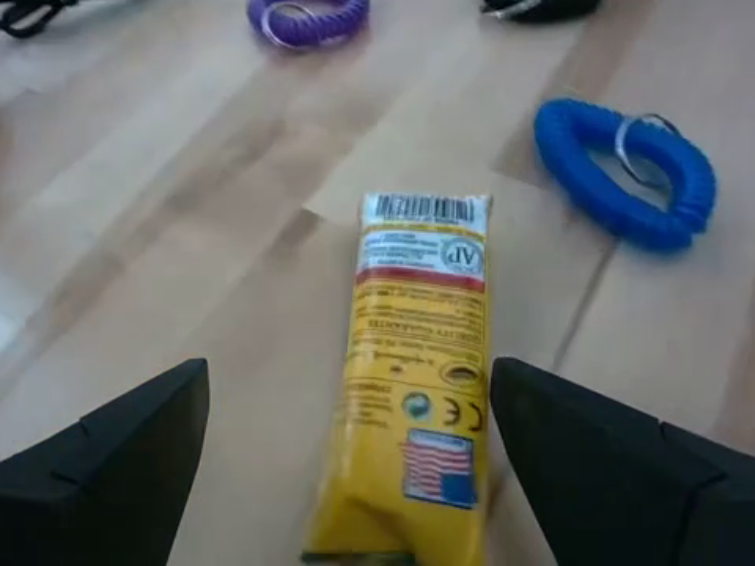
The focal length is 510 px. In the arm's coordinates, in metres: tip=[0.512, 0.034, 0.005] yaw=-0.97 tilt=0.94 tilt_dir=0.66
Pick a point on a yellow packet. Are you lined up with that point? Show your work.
Yellow packet: pixel (419, 392)
Going straight down, the gripper lands at: (353, 376)
Gap right in the picture ≈ 0.014 m
Gap up in the picture ≈ -0.005 m
Picture right, in the arm's axes = (cos(yaw), sin(yaw)) = (cos(-0.97), sin(-0.97)) = (0.565, -0.825)
Picture up, in the arm's axes = (-sin(yaw), cos(yaw)) = (0.825, 0.565)
Move = gap right × picture right + gap up × picture up = 0.014 × (0.565, -0.825) + (-0.005) × (0.825, 0.565) = (0.004, -0.014) m
New position = tip + move = (0.512, 0.034) + (0.004, -0.014) = (0.516, 0.020) m
Distance to move = √(0.004² + (-0.014)²) = 0.015 m
Lined up (within 0.02 m)? 0.015 < 0.02, so yes
